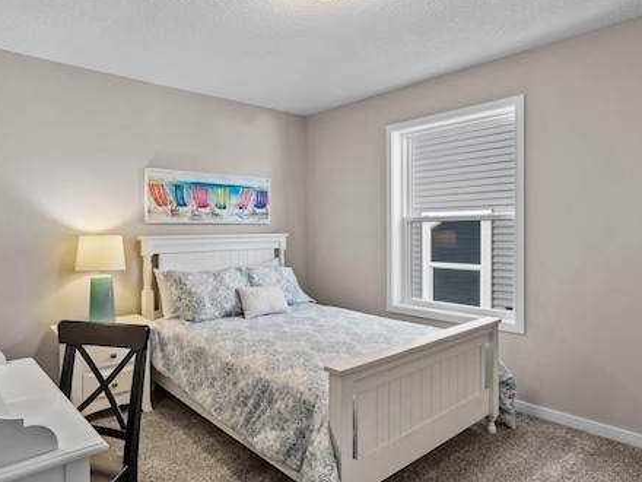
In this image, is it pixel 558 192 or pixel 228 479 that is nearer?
pixel 228 479

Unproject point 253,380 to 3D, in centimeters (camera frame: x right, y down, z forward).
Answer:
(-36, 72, 224)

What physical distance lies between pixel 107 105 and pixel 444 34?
244cm

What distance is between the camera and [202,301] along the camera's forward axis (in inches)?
124

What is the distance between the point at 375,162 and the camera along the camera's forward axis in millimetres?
4010

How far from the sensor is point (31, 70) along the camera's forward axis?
9.22ft

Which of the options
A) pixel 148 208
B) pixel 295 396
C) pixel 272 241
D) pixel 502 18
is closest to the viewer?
pixel 295 396

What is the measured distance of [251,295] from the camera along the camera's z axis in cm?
332

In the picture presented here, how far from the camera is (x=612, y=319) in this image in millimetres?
2848

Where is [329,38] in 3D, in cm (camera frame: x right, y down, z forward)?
(4, -128, 278)

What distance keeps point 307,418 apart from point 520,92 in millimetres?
2595

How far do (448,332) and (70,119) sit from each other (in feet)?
9.58

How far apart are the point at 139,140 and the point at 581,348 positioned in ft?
11.3

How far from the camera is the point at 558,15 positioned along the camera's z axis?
8.64ft

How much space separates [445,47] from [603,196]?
4.41ft

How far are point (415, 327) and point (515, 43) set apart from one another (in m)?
1.99

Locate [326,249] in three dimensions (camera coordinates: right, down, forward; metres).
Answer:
(0.03, 0.08, 4.47)

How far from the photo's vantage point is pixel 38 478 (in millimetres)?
1010

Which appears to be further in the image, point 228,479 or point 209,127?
point 209,127

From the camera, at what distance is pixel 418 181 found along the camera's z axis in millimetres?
3907

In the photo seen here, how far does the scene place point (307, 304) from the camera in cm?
381

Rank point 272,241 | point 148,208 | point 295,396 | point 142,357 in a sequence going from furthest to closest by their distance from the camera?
1. point 272,241
2. point 148,208
3. point 295,396
4. point 142,357
